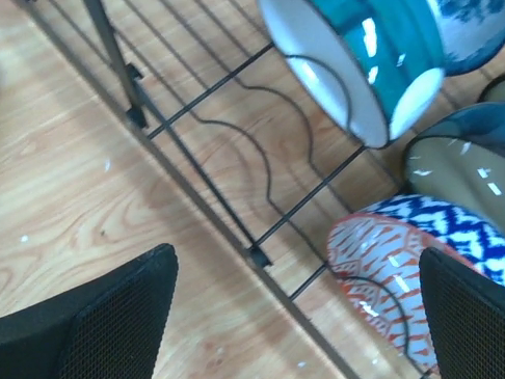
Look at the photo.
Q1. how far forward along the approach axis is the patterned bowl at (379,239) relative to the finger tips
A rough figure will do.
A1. I'd say 4 cm.

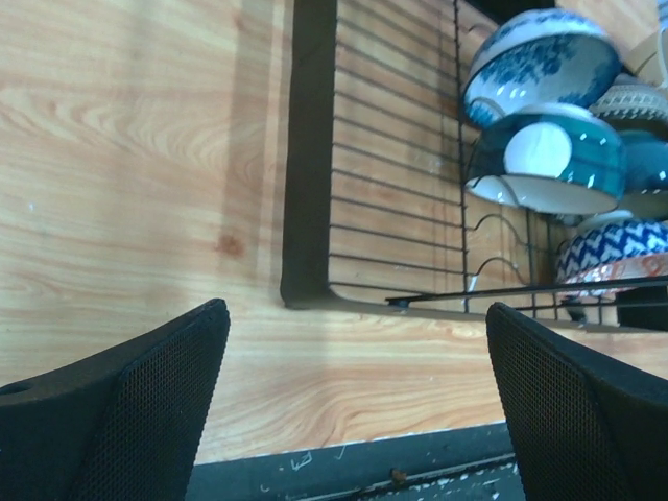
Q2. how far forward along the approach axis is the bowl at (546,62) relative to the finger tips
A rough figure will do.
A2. I'd say 28 cm.

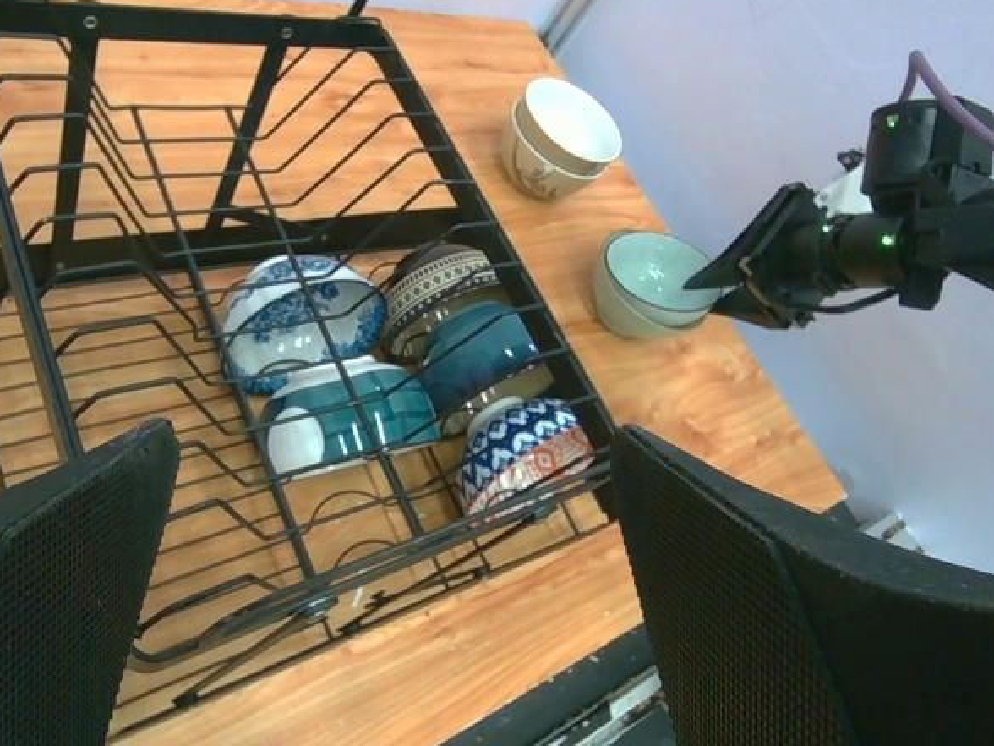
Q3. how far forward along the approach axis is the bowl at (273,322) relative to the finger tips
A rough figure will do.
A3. I'd say 23 cm.

